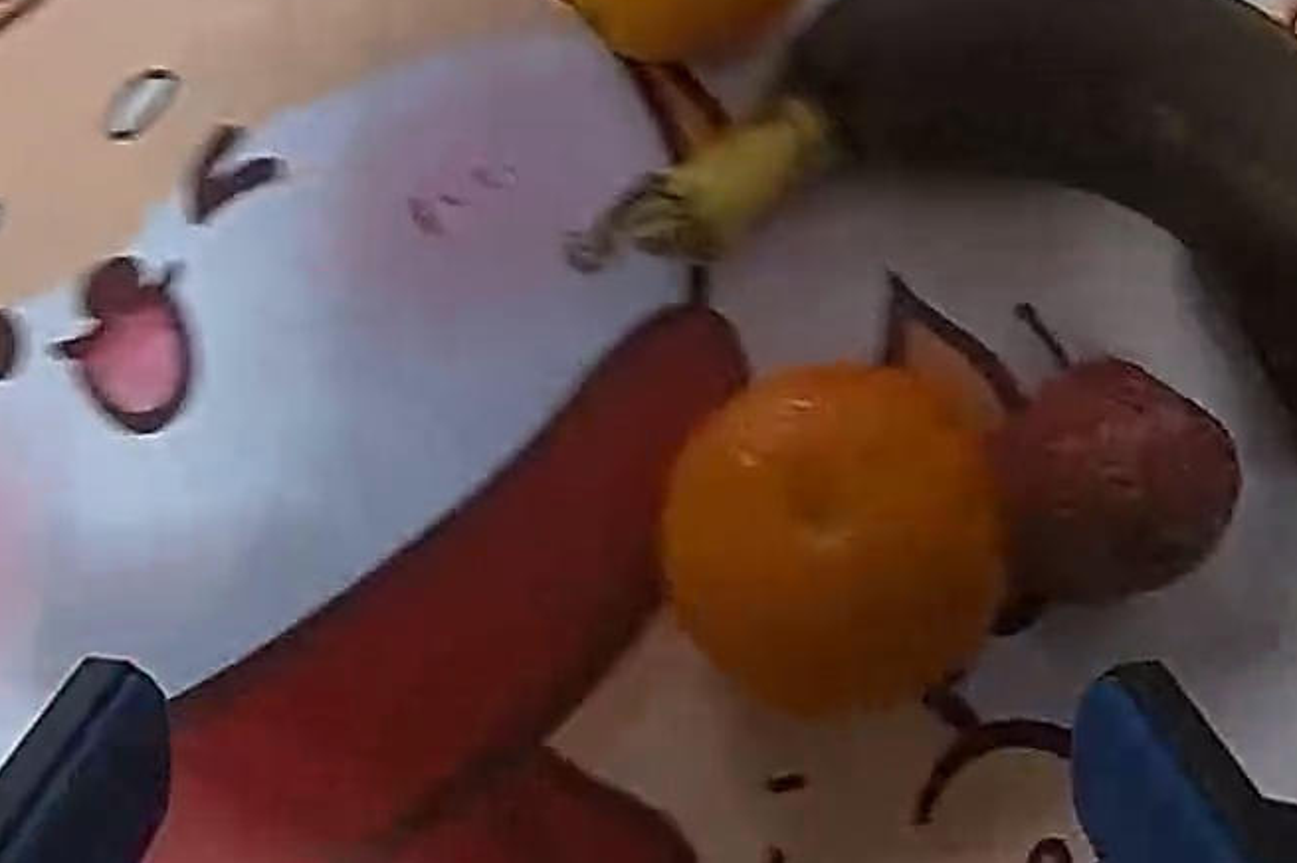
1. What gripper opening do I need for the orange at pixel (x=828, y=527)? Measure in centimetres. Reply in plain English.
It's about 3.8 centimetres across.
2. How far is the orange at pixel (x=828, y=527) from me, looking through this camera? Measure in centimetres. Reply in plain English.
Close to 12.4 centimetres.
